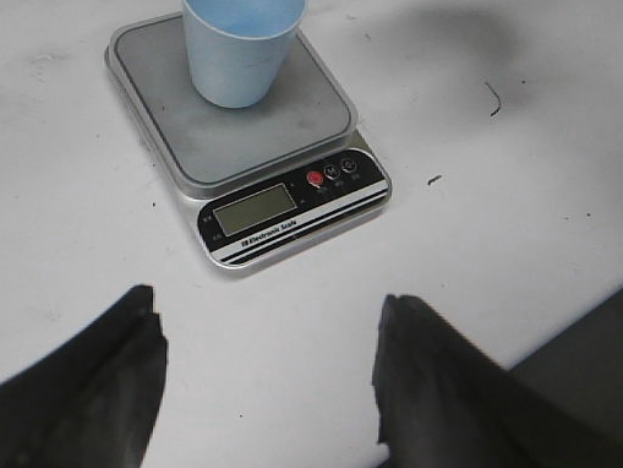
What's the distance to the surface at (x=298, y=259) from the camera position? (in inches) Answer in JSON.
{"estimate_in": 16.3}
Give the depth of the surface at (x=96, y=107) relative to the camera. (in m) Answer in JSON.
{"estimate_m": 0.432}
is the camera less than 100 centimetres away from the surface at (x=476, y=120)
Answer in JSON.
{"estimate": true}
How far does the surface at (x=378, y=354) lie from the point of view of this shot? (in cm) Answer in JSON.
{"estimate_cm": 12.3}
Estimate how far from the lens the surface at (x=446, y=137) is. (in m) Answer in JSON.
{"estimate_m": 0.492}
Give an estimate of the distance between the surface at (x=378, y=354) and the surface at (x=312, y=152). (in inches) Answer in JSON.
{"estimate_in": 12.2}
